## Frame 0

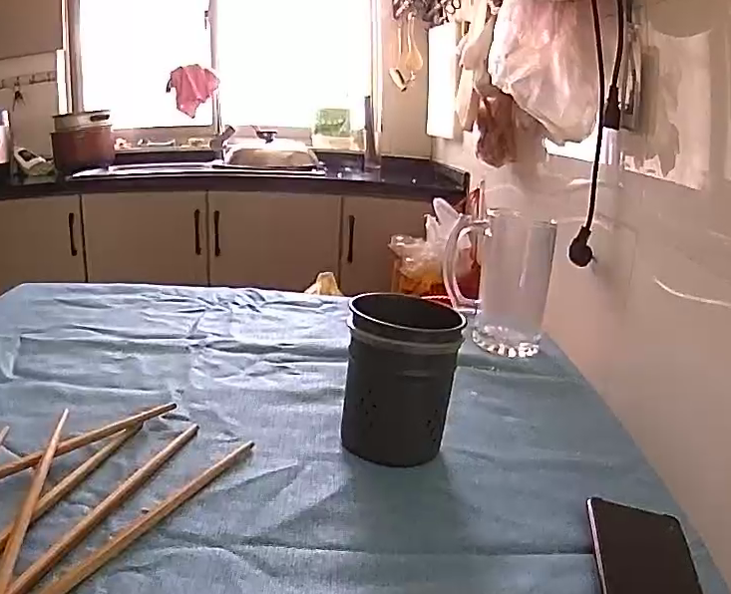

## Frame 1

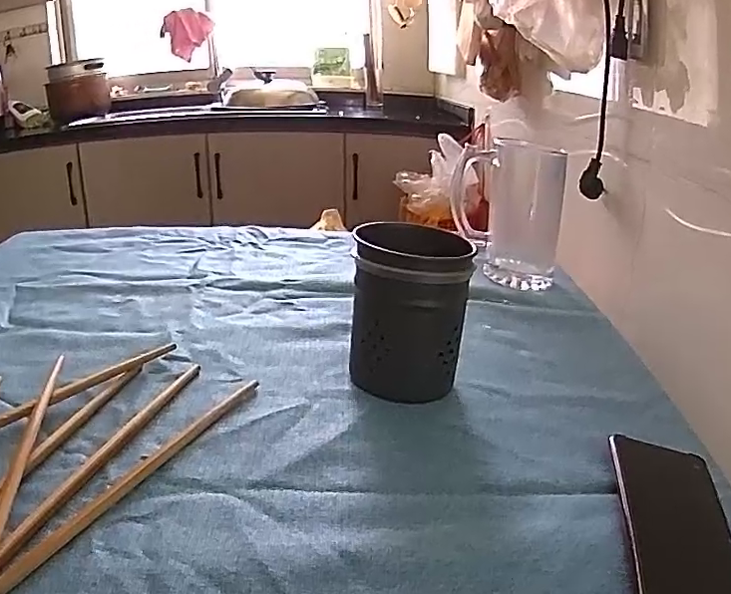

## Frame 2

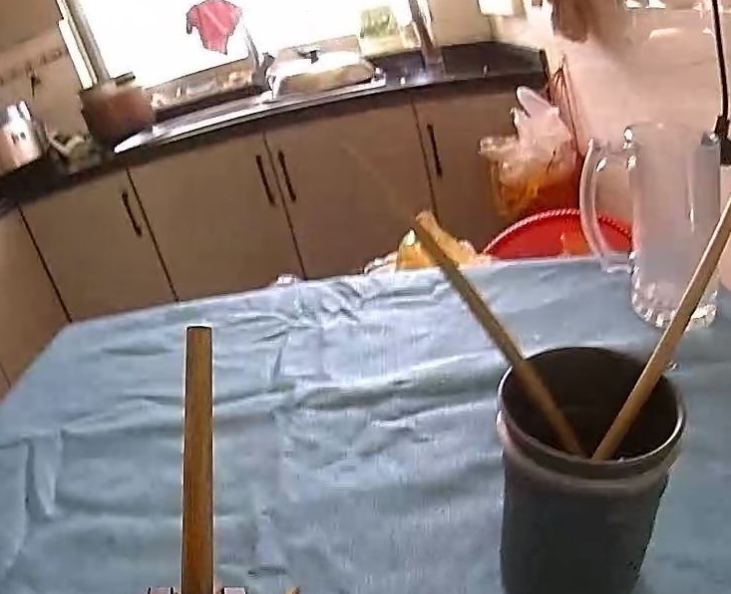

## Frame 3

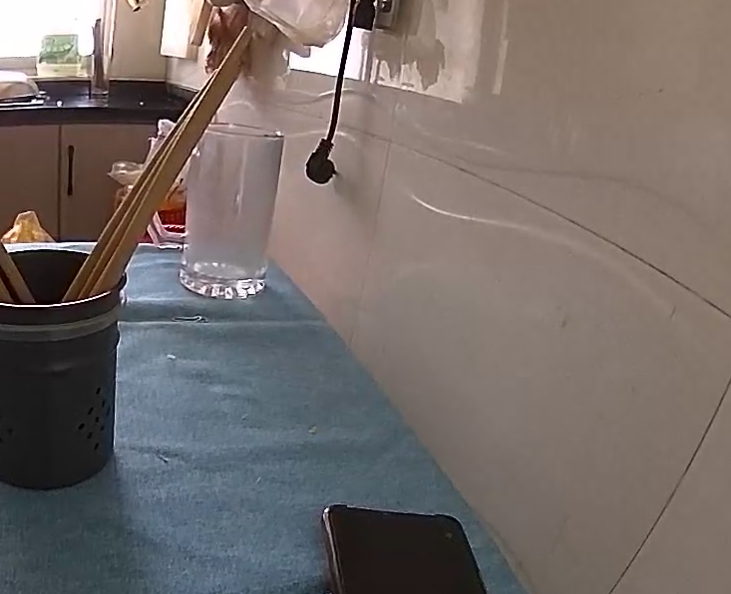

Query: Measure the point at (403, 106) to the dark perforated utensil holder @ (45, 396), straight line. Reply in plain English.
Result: 0.51m
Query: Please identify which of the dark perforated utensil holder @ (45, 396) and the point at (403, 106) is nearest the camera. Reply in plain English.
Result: That's the dark perforated utensil holder @ (45, 396).
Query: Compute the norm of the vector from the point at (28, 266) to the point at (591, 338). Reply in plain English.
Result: My estimate is 0.36m.
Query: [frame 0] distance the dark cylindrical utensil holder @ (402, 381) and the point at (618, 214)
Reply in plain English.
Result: My estimate is 0.55m.
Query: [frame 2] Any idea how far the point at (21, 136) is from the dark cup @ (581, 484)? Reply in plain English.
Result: Around 1.73m.
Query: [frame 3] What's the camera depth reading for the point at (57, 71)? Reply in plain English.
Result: Roughly 1.72m from the viewpoint.
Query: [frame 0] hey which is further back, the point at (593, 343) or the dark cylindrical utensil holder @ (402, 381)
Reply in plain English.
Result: The point at (593, 343) is further away.
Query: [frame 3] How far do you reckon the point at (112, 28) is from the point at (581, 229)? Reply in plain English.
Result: My estimate is 1.76m.
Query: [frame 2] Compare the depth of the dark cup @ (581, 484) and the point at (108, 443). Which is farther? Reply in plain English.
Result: Looks like the point at (108, 443).
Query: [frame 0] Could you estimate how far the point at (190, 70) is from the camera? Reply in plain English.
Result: Maybe 1.87m.
